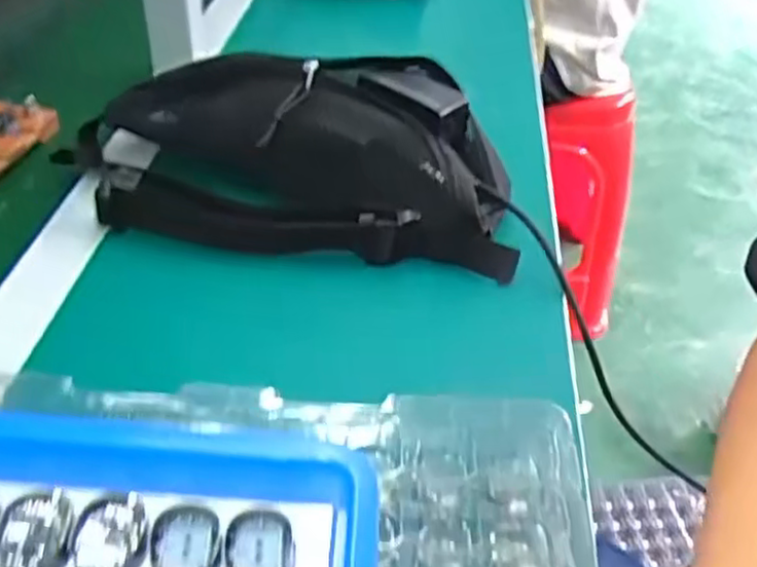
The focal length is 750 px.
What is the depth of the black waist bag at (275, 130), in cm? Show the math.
Edge pixels: (49, 158), (501, 213)
Physical span ≈ 31.3 cm
Apparent span = √((501 − 49)² + (213 − 158)²) = 455 px
Distance from the camera = focal length × physical span / apparent span = 750 × 31.3 / 455 = 51.6 cm
